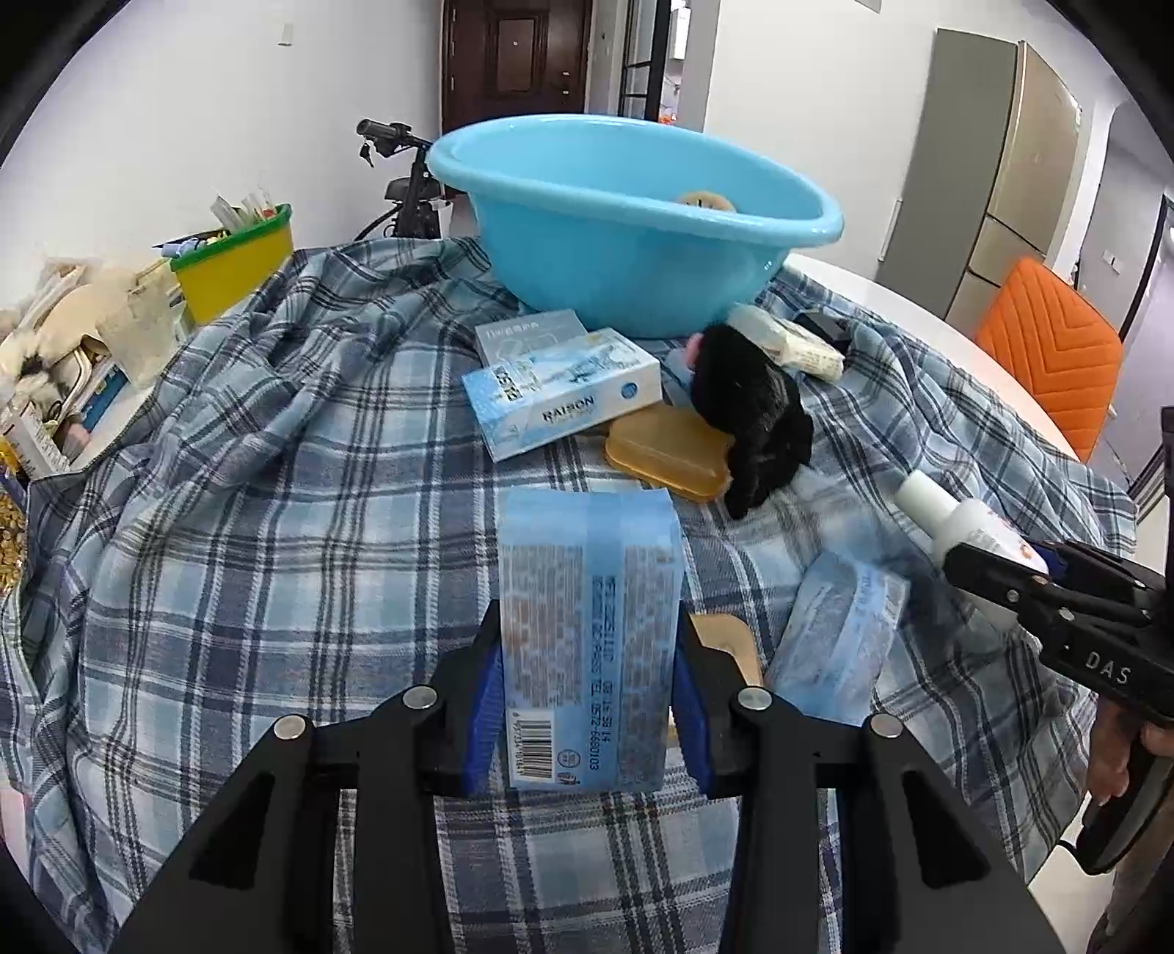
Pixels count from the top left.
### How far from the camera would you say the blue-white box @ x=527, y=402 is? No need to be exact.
I'd say 8 inches.

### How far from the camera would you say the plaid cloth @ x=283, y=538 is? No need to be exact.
I'd say 7 inches.

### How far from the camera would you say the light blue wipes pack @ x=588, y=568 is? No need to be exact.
I'd say 4 inches.

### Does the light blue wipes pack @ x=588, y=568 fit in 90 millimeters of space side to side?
Yep

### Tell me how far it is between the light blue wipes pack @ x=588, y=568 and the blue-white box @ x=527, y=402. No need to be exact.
About 5 inches apart.

